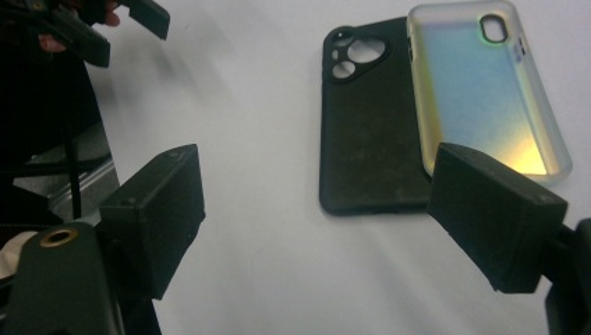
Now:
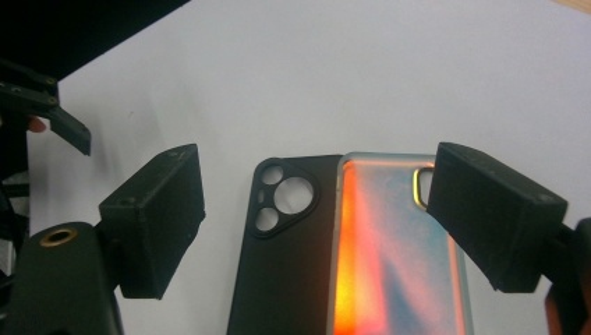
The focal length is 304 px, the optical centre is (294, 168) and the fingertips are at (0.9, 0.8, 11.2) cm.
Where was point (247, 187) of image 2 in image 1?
[317, 56]
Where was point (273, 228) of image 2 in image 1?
[351, 74]
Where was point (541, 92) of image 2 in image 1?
out of view
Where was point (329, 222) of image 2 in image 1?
[404, 64]
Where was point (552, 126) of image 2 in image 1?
out of view
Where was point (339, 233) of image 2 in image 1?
[415, 68]
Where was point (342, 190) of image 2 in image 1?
[412, 38]
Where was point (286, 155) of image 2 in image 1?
[353, 24]
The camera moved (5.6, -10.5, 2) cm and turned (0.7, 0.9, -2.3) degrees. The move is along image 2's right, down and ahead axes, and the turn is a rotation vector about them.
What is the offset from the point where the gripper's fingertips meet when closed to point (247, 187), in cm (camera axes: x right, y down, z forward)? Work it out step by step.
In image 1: (317, 56)
Lens distortion: small
With the camera's turn undone = (317, 56) rotated by (-0.7, -0.9, 2.3) degrees = (316, 61)
Disparity in y = 61 - 187 = -126 px
Pixels from centre = 61 - 168 = -107 px
Depth = (focal length × move down - pixels from centre × move ahead) / disparity = (304 × (-10.5) - (-107) × 2) / (-126) = (-3192 - (-214)) / (-126) = -2978 / (-126) = 23.6 cm
Right of the camera = (x - centre x) × depth / focal length = (247 - 294) × 23.6 / 304 = -3.6 cm
Down from the camera = (y - centre y) × depth / focal length = (187 - 168) × 23.6 / 304 = 1.5 cm
From the fingertips = (right, down, depth) - fingertips = (-3.6, 1.5, 23.6) - (0.9, 0.8, 11.2) = (-4.5, 0.7, 12.4) cm
If I closed now, would that point be between the fingertips? no
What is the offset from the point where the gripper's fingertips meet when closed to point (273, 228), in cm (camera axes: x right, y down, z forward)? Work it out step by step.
In image 1: (351, 74)
Lens distortion: small
With the camera's turn undone = (351, 74) rotated by (-0.7, -0.9, 2.3) degrees = (349, 81)
Disparity in y = 81 - 228 = -147 px
Pixels from centre = 81 - 168 = -87 px
Depth = (focal length × move down - pixels from centre × move ahead) / disparity = (304 × (-10.5) - (-87) × 2) / (-147) = (-3192 - (-174)) / (-147) = -3018 / (-147) = 20.5 cm
Right of the camera = (x - centre x) × depth / focal length = (273 - 294) × 20.5 / 304 = -1.4 cm
Down from the camera = (y - centre y) × depth / focal length = (228 - 168) × 20.5 / 304 = 4.0 cm
From the fingertips = (right, down, depth) - fingertips = (-1.4, 4.0, 20.5) - (0.9, 0.8, 11.2) = (-2.3, 3.2, 9.3) cm
If I closed now, would that point be between the fingertips? no
